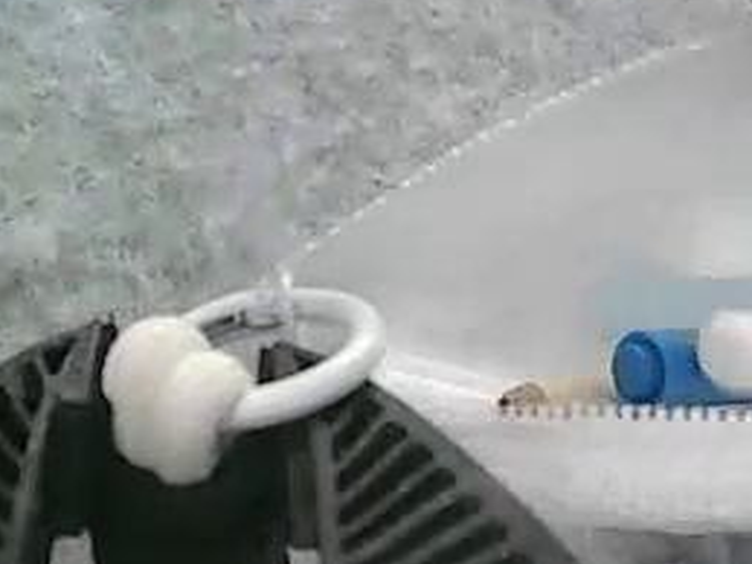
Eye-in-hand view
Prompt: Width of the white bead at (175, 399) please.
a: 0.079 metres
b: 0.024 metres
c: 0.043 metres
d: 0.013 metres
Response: d

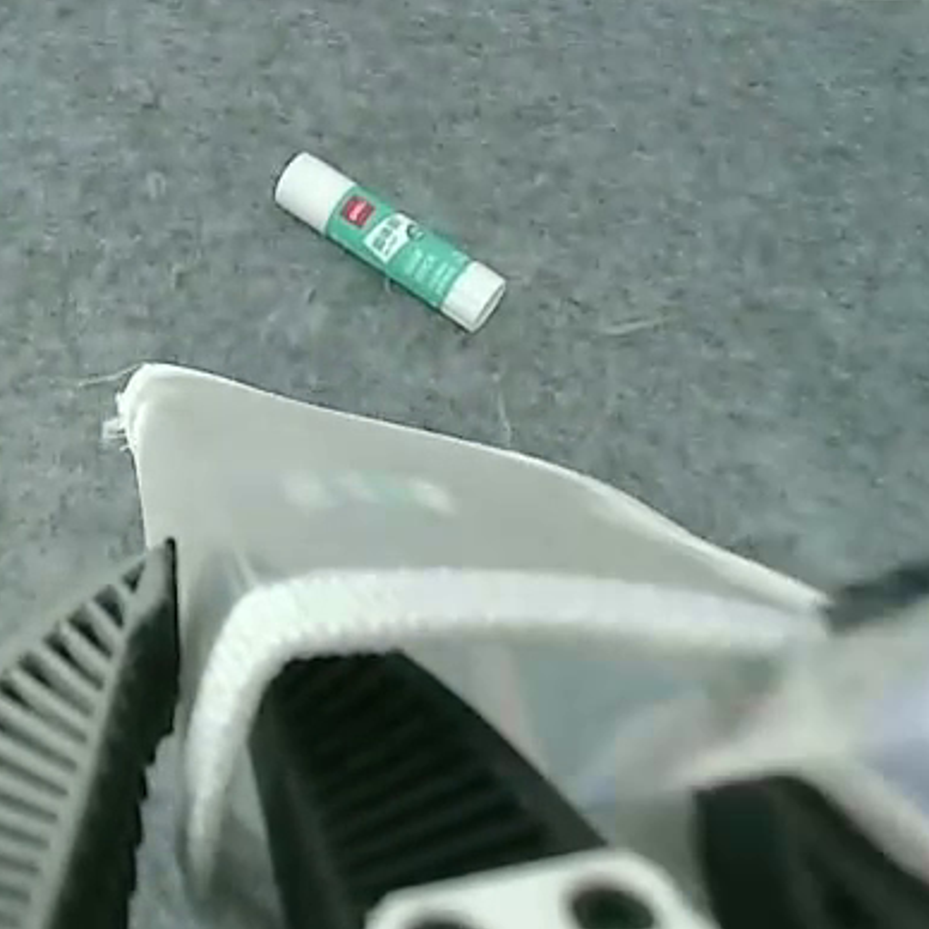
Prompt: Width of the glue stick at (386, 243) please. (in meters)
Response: 0.019 metres.

